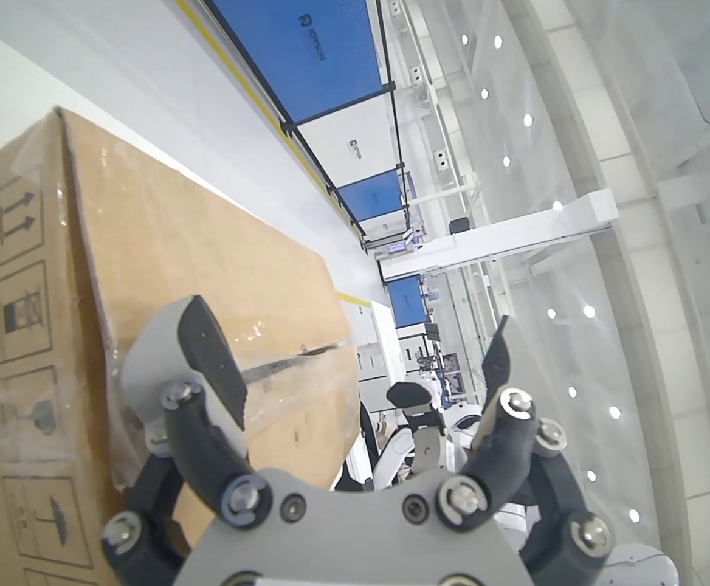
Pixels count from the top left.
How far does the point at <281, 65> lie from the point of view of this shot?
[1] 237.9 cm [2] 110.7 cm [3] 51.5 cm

1

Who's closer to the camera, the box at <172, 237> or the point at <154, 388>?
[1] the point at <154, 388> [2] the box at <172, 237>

1

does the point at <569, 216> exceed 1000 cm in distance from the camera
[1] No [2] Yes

1

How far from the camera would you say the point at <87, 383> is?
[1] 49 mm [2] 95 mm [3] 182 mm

2

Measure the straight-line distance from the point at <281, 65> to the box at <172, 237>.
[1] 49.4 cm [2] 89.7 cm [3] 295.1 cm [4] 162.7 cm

3

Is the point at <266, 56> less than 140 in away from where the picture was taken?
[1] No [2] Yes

2

